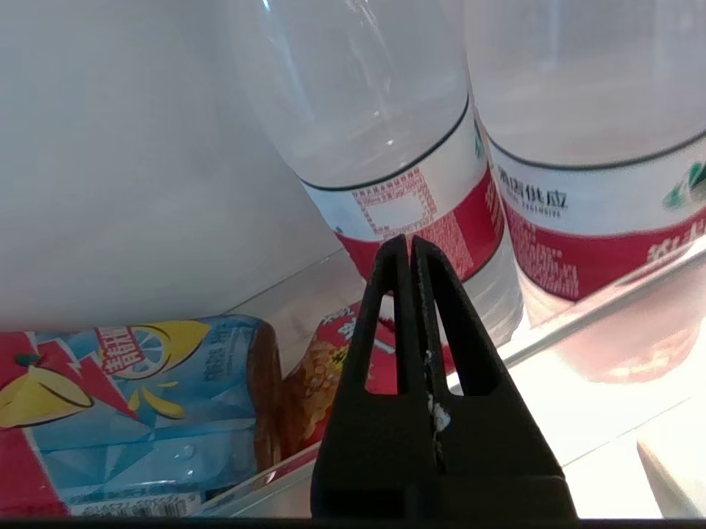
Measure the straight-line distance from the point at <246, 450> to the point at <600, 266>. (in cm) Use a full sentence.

The actual distance between the point at <246, 450> and the point at <600, 266> is close to 13.1 centimeters.

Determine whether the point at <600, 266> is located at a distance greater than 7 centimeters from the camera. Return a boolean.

true

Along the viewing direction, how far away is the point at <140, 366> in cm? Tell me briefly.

The point at <140, 366> sits 19.9 centimeters from the camera.

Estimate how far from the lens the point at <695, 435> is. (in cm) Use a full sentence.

In camera coordinates, the point at <695, 435> has a depth of 38.8 centimeters.

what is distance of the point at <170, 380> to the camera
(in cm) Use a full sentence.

Along the camera's viewing axis, the point at <170, 380> is 18.7 centimeters out.

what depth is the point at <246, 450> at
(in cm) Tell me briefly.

The depth of the point at <246, 450> is 16.2 centimeters.

